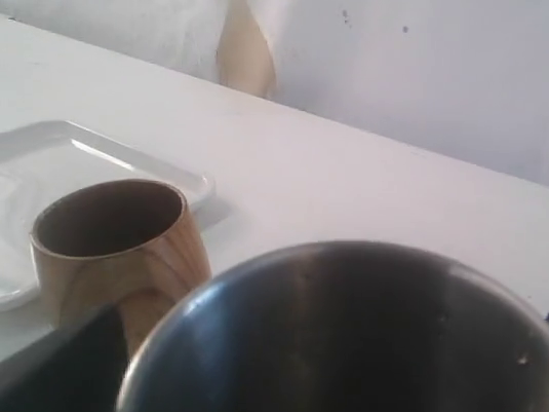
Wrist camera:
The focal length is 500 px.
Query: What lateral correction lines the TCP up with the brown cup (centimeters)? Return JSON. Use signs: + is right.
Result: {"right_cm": -9.6}
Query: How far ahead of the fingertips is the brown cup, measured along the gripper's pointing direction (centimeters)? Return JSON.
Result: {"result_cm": 13.4}
